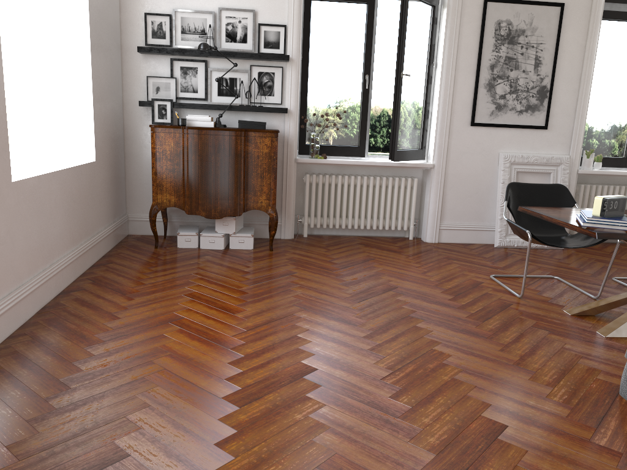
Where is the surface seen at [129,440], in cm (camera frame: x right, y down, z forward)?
(-75, 79, 223)

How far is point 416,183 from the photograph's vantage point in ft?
20.5

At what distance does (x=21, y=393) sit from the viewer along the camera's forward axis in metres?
2.56

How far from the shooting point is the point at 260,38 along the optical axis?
221 inches

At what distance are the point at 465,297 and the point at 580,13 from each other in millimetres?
3696

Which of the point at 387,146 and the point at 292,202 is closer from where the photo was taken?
the point at 292,202

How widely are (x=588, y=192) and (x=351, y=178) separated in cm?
285

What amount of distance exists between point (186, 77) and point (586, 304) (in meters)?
4.30

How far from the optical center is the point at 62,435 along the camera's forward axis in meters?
2.24

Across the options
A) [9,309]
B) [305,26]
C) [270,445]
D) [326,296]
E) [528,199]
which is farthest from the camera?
[305,26]

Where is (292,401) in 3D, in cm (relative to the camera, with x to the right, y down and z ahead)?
(-10, 74, 259)

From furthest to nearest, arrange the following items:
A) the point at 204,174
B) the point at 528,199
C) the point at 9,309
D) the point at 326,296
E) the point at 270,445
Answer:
1. the point at 204,174
2. the point at 528,199
3. the point at 326,296
4. the point at 9,309
5. the point at 270,445

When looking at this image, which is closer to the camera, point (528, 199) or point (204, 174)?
point (528, 199)

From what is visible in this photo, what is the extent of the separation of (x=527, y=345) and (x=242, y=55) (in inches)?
153

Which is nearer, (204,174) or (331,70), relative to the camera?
(204,174)

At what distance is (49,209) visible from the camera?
378 cm

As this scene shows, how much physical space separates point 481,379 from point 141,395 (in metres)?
1.76

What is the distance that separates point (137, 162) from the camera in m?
5.81

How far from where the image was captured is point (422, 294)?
171 inches

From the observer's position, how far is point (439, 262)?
540 cm

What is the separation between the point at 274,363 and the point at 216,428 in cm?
69

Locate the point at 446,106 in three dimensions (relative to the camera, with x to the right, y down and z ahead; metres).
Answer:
(1.45, -1.54, 5.93)

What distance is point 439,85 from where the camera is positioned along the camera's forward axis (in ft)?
19.4
